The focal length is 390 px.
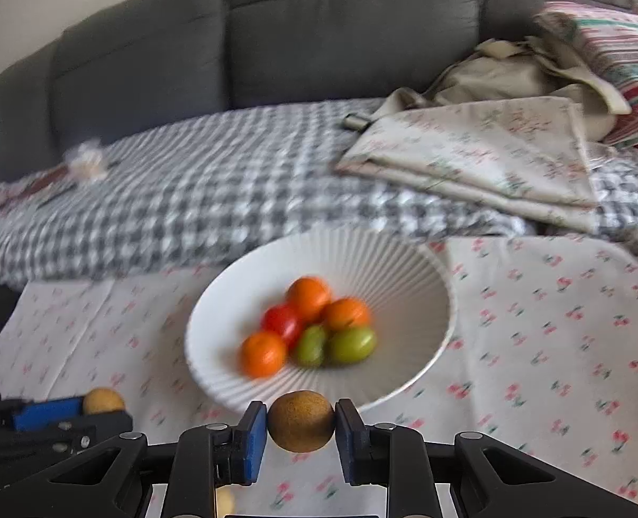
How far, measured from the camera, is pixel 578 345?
0.873 ft

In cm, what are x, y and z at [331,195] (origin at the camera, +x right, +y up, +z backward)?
(1.5, 7.2, -44.3)

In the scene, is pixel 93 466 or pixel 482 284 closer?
pixel 93 466

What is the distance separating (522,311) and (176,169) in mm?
499

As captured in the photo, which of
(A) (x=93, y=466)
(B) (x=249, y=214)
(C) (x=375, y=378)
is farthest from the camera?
(B) (x=249, y=214)

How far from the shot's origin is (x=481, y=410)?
0.820ft

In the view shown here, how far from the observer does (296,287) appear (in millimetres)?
331

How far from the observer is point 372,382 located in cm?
25.6

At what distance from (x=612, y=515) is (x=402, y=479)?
43 mm

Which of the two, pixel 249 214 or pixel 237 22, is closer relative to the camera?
pixel 249 214

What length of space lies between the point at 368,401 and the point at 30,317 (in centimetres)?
48.9

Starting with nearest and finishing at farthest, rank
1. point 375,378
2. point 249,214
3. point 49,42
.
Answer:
1. point 375,378
2. point 249,214
3. point 49,42

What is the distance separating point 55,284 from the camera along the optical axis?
48.4cm

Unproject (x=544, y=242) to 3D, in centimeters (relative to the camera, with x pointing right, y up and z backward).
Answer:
(22.7, 2.4, -35.3)

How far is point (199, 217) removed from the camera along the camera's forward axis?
45.9 centimetres

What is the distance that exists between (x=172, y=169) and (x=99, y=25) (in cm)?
78.5

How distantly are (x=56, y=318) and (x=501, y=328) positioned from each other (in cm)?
51.4

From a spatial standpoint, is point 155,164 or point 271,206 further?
point 155,164

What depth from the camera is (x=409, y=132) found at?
52.6cm

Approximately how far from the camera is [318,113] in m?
0.755

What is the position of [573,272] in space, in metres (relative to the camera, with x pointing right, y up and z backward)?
(0.245, -0.004, -0.324)

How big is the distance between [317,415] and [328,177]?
1.233 ft

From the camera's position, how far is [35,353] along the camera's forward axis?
382 millimetres
